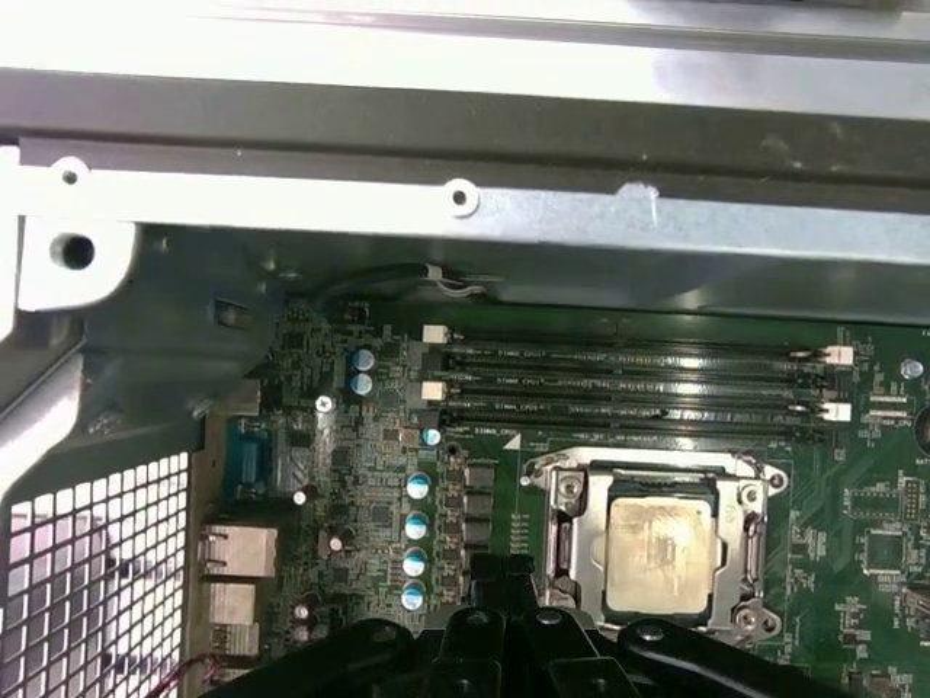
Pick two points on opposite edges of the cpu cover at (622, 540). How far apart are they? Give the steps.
Physical span ≈ 8.3 cm
Opposite edges: (546, 536), (764, 549)
Span in the image = √((764 − 546)² + (549 − 536)²) = 218 px
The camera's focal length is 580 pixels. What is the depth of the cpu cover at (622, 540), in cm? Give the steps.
Distance = focal length × physical span ÷ span in the image = 580 × 8.3 ÷ 218 = 22.1 cm
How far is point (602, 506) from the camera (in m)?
0.215
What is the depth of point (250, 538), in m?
0.191
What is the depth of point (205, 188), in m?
0.073
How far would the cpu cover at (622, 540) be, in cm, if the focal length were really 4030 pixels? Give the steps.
Distance = focal length × physical span ÷ span in the image = 4030 × 8.3 ÷ 218 = 153.4 cm
